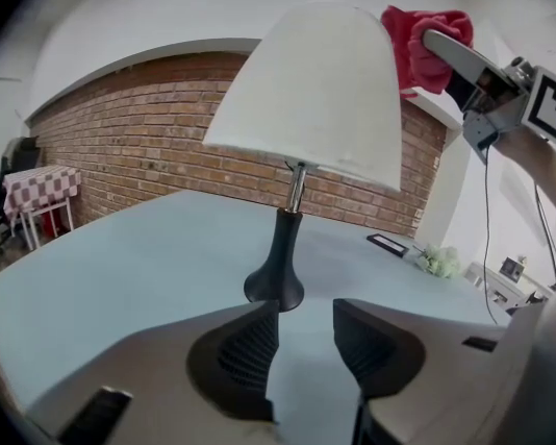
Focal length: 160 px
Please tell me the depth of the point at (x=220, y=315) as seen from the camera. 73 mm
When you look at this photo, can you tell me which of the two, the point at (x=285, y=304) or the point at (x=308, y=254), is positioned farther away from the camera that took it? The point at (x=308, y=254)
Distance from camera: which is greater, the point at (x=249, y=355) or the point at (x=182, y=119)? The point at (x=182, y=119)
